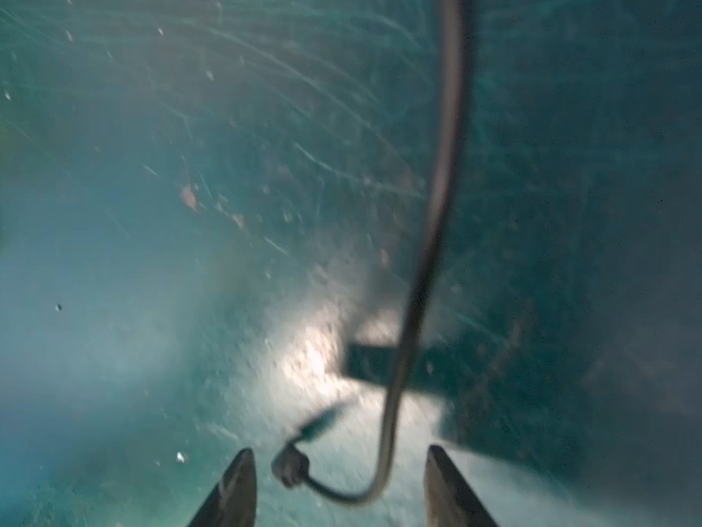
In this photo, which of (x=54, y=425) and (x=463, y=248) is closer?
(x=463, y=248)

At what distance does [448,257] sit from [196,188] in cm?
8.1

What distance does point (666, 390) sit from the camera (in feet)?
0.279

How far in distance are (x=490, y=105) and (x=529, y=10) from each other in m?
0.017

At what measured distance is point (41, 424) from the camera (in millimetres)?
192

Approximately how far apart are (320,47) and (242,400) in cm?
11.0

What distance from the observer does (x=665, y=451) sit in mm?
88

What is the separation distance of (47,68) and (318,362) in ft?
0.452

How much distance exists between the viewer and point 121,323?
14.6 cm

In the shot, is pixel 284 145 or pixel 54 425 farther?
pixel 54 425

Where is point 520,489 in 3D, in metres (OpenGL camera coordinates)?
(0.046, -0.058, -0.102)

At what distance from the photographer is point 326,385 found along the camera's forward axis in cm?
11.7

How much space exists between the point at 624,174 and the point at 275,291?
0.092m

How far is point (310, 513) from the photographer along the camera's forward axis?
0.438 ft

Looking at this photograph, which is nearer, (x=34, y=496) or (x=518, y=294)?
(x=518, y=294)

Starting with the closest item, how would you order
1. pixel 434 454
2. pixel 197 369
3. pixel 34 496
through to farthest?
pixel 434 454
pixel 197 369
pixel 34 496

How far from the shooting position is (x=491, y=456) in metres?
0.103

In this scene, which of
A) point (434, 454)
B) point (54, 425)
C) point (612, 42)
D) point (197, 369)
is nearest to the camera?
point (612, 42)

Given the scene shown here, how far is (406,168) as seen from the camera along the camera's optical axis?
92mm

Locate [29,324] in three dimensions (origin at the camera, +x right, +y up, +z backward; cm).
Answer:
(-16.0, -2.8, -17.2)

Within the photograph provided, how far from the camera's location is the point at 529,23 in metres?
0.078

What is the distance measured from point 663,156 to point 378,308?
0.224 ft

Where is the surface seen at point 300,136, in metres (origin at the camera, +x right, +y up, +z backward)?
(-0.014, 0.032, -0.100)
